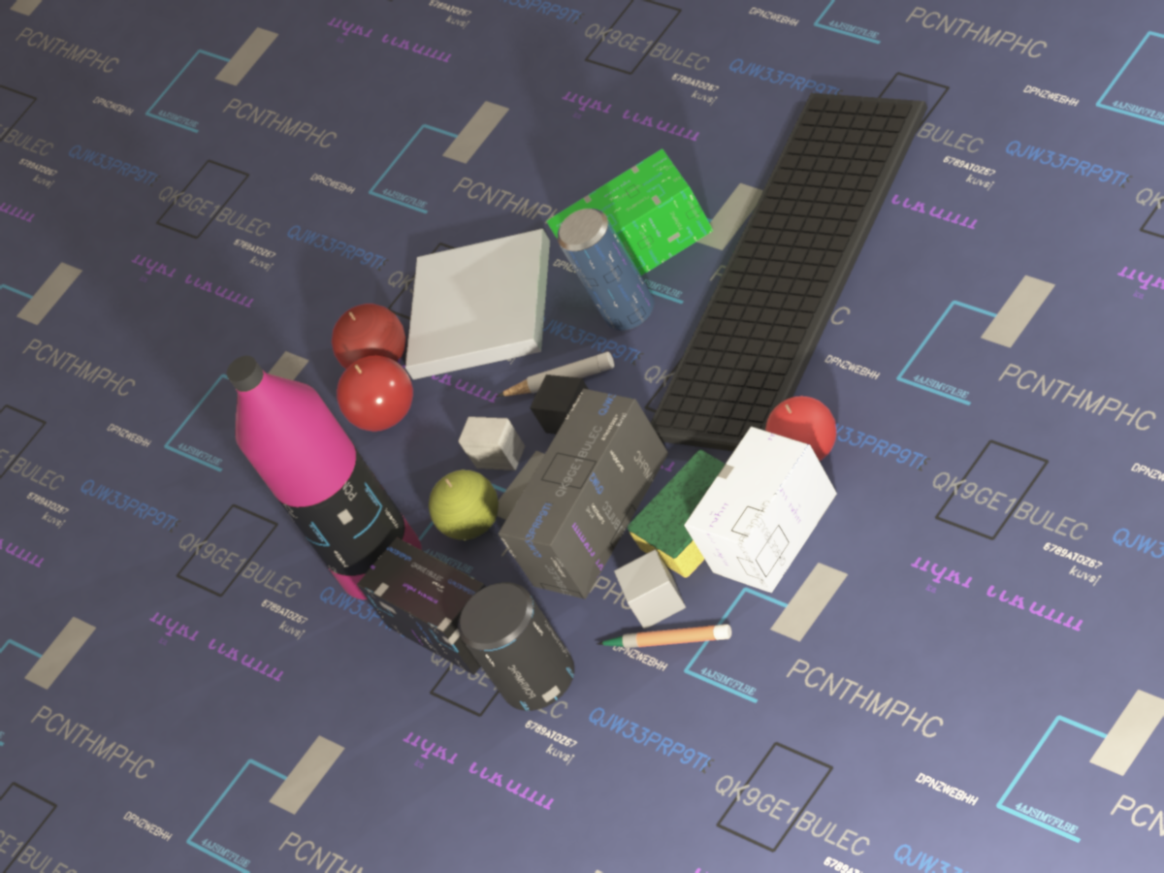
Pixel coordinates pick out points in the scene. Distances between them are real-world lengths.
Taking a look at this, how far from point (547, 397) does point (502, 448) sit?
6.6 cm

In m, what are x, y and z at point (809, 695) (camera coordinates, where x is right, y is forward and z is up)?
(0.203, 3.427, -0.232)

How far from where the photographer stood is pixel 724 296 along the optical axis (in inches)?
147.38

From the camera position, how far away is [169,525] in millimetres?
3868

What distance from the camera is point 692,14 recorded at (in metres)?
4.035

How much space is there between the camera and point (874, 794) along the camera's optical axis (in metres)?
3.334

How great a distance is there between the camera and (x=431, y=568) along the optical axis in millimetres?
3592

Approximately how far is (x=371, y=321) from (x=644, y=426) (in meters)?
0.361

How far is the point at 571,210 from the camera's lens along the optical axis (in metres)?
3.821

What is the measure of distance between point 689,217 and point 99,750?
78.1 centimetres

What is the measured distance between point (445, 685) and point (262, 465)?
27.1 centimetres

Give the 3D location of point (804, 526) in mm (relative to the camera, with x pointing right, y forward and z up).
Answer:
(205, 3530, -83)

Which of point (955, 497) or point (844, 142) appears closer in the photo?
point (955, 497)

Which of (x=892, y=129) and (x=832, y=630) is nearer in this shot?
(x=832, y=630)

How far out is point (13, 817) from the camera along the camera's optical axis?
370.6 centimetres

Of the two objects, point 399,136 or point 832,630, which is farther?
point 399,136

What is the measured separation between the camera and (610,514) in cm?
360.5

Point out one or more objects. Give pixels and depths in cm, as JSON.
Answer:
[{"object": "bottle", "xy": [315, 472], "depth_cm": 355.9}, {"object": "can", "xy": [605, 269], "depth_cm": 371.7}]
